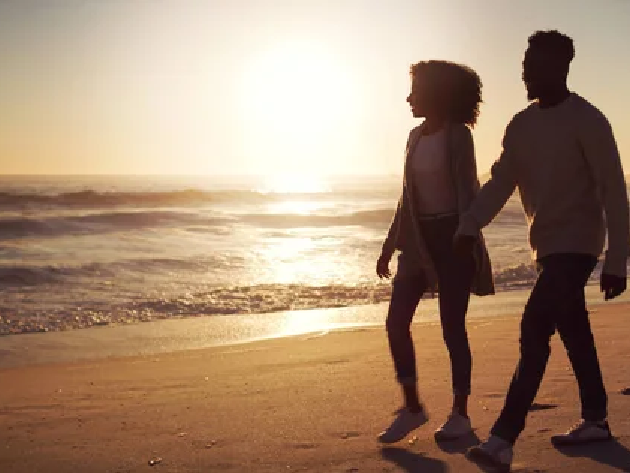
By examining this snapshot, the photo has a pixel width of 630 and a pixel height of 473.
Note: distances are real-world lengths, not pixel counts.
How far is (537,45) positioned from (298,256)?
15787 millimetres

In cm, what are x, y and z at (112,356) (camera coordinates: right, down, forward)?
(-187, 112, 827)

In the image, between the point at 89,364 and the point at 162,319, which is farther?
the point at 162,319

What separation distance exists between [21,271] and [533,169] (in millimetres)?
12974

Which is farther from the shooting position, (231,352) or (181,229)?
(181,229)

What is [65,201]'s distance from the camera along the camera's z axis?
37705mm

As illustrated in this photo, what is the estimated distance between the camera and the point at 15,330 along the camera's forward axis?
10181 millimetres

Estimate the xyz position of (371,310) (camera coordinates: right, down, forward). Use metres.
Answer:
(0.73, 0.95, 11.26)

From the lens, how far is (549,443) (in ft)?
12.9

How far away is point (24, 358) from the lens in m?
8.39

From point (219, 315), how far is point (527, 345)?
315 inches

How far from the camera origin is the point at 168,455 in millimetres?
4252

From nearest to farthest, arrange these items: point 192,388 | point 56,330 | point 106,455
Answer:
1. point 106,455
2. point 192,388
3. point 56,330

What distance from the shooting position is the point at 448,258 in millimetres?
4201

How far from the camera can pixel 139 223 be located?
30.1 m

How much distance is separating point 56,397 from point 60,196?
3366cm

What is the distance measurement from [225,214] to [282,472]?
31084 millimetres

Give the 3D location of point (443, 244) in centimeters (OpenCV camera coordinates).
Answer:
(62, 4, 421)

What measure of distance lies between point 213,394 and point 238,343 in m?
3.07

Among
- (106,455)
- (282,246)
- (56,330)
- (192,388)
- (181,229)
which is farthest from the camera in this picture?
(181,229)

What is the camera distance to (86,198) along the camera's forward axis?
3889 cm

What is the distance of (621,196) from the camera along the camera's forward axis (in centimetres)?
350

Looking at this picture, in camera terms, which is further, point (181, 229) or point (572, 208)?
point (181, 229)
